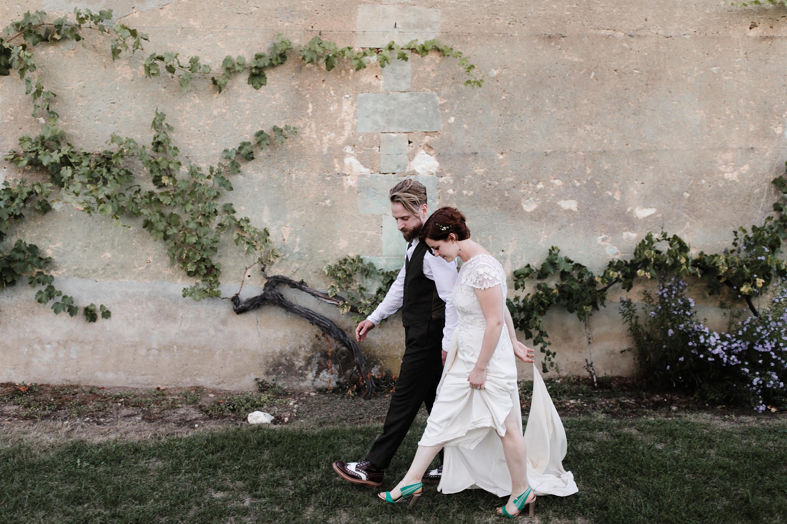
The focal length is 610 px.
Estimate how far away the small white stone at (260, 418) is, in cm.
409.0
